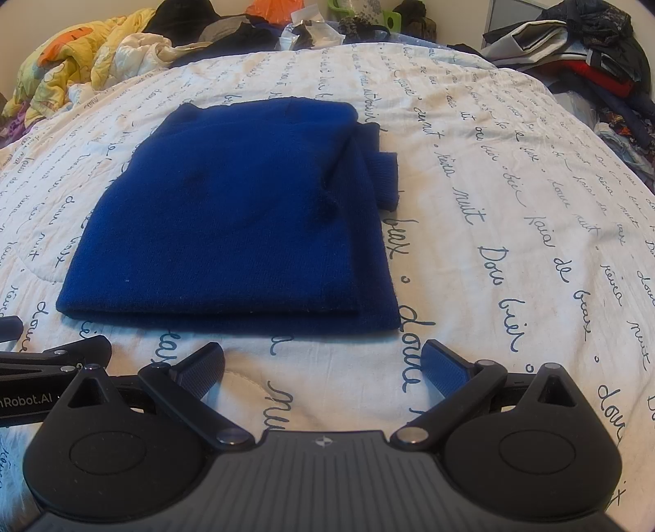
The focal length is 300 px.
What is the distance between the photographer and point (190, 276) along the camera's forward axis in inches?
6.01

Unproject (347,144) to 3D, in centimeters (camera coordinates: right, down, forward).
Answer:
(1.9, -10.3, 22.8)

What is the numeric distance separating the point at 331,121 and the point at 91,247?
0.711 ft

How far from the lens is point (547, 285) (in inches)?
6.77

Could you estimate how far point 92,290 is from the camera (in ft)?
0.491

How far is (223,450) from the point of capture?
2.02 inches

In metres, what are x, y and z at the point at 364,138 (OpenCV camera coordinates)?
(0.036, -0.123, 0.256)

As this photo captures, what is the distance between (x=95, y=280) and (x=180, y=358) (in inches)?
3.12

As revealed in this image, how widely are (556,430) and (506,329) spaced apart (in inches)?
4.80

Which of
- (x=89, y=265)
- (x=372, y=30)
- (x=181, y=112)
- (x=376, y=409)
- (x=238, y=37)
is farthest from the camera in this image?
(x=372, y=30)

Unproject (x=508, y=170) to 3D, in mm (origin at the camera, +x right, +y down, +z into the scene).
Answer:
(191, -108, 263)

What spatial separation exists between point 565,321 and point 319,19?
97.3 centimetres

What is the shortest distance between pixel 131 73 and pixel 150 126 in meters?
0.571

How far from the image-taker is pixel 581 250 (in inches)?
7.50

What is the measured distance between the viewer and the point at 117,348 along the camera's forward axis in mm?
149

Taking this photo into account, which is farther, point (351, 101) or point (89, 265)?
point (351, 101)

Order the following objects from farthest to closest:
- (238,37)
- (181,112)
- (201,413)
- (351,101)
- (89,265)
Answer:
(238,37) → (351,101) → (181,112) → (89,265) → (201,413)

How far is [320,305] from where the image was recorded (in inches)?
5.75

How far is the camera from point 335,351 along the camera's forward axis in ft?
0.495

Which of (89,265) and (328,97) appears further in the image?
(328,97)

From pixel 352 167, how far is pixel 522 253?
141mm

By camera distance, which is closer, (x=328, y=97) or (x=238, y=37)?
(x=328, y=97)

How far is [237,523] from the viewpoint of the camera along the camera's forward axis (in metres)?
0.034
